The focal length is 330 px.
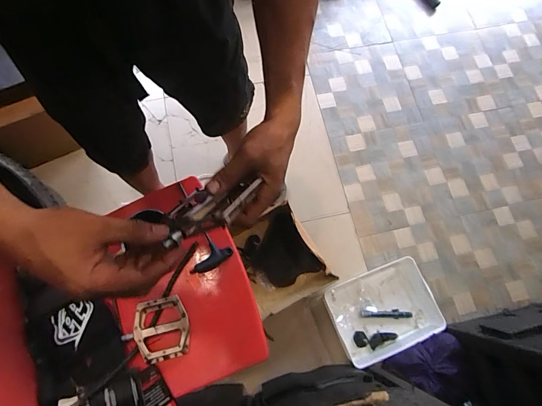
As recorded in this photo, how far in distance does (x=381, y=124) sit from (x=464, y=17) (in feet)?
2.452

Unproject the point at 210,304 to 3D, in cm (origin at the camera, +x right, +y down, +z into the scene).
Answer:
(-12.9, 21.5, 69.8)

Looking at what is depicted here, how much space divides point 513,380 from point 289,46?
0.952m

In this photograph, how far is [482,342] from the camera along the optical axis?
36.39 inches

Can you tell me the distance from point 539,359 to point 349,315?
0.499m

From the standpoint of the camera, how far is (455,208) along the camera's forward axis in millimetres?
1262

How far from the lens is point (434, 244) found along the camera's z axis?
1.211 m

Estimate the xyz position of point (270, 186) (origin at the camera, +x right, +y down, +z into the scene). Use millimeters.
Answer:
(0, -19, 376)

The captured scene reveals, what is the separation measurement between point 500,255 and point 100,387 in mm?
1320

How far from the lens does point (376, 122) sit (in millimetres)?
1340

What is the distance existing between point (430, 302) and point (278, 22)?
1054 mm

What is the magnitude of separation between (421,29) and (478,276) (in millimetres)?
1104

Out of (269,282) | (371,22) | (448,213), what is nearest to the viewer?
(269,282)

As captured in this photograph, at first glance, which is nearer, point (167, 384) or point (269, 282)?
point (167, 384)

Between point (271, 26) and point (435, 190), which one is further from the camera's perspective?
point (435, 190)

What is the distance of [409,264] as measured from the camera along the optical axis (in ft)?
3.812

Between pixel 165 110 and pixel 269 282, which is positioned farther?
pixel 165 110

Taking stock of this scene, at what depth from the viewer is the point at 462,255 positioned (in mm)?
1204

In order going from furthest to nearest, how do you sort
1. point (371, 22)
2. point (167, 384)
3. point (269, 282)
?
point (371, 22) → point (269, 282) → point (167, 384)

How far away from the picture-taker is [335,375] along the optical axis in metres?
0.918

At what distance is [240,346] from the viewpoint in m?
0.664

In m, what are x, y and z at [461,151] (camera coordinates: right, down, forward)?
(0.772, -0.209, 1.335)

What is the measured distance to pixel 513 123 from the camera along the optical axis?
1376mm
